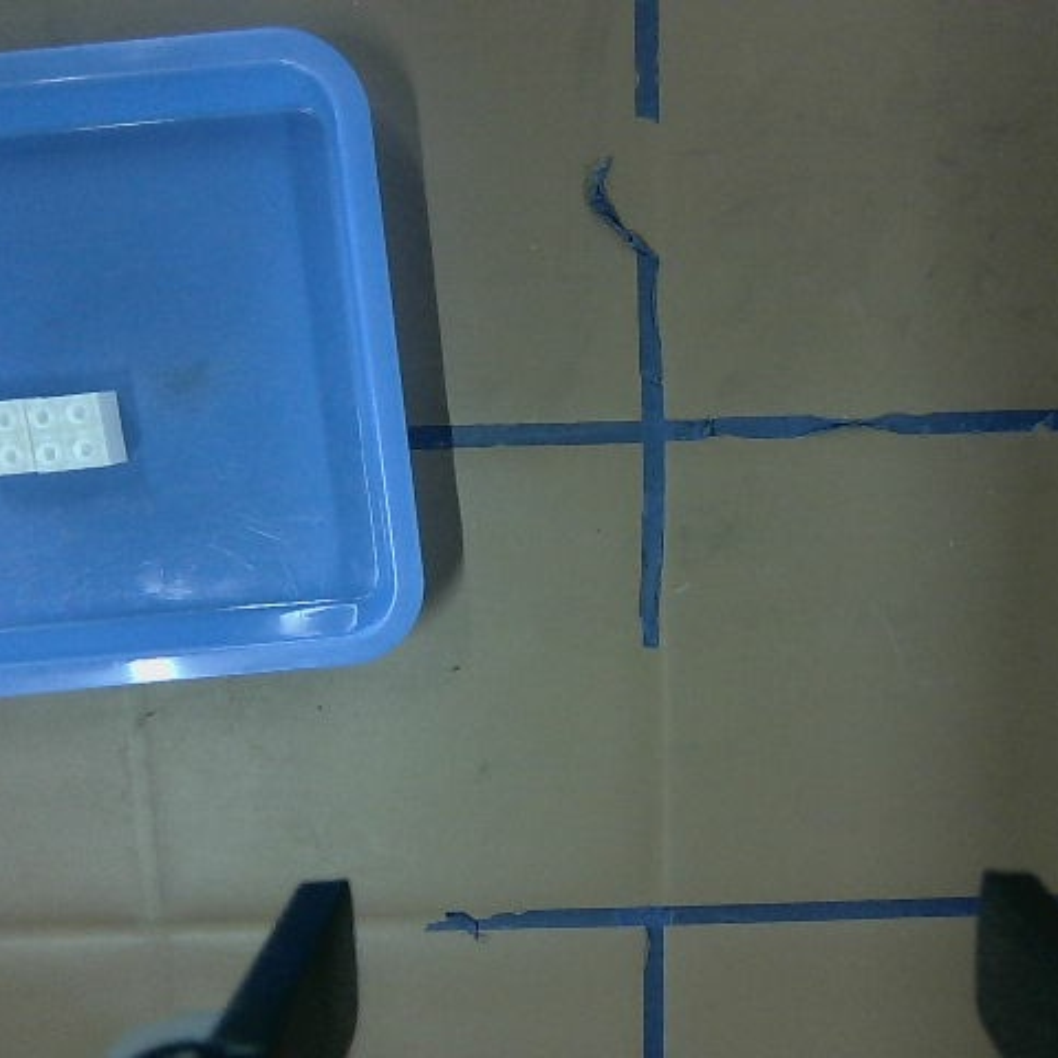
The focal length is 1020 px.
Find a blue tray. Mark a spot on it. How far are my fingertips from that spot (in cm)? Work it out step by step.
Where the fingertips would meet: at (661, 905), depth ≈ 16.0 cm
Blue tray: at (142, 219), depth ≈ 44.8 cm
Ahead = object depth - fingertip depth = 44.8 - 16.0 = 28.8 cm
Right of the fingertips ≈ -20.9 cm
Down from the fingertips ≈ -19.3 cm
Total distance = √(ahead² + right² + down²) = √(28.8² + (-20.9)² + (-19.3)²) = 40.5 cm
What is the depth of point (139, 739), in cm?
48.9
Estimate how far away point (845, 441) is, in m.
0.468
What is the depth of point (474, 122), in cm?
44.3
